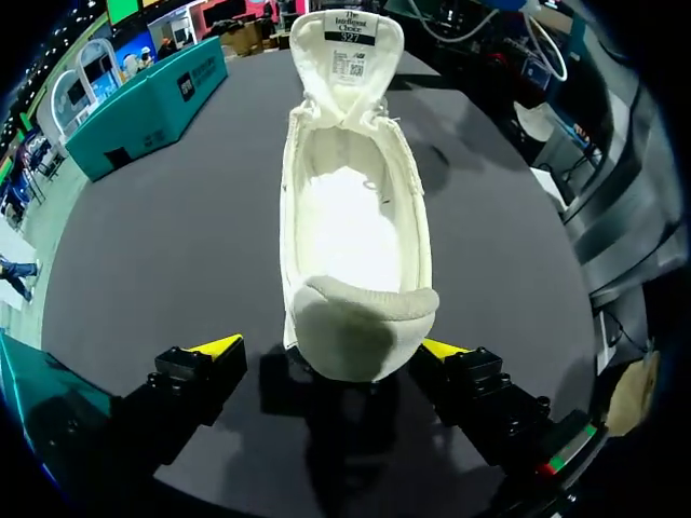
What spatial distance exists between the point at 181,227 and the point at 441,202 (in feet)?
0.937

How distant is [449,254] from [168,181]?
0.360 m

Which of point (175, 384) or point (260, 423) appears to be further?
point (260, 423)

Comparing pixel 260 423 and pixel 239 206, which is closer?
pixel 260 423

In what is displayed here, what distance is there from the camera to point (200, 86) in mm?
316

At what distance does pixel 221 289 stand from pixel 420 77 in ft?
2.061

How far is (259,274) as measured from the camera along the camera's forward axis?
0.187m

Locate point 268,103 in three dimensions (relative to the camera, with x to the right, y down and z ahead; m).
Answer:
(-0.124, -0.277, 0.325)

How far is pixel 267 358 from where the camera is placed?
15.8cm

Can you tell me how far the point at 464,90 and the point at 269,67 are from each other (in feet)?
1.744

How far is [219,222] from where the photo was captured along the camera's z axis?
21.1cm

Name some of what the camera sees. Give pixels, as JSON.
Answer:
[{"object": "shoe", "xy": [351, 216]}, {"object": "tongue", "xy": [348, 49]}]

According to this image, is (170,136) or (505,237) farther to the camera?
(170,136)

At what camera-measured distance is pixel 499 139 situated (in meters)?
0.303

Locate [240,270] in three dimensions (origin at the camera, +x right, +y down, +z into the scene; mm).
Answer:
(-86, 10, 189)

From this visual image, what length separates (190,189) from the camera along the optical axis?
233 mm

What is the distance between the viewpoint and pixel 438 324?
0.170 metres

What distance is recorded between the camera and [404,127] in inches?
11.34
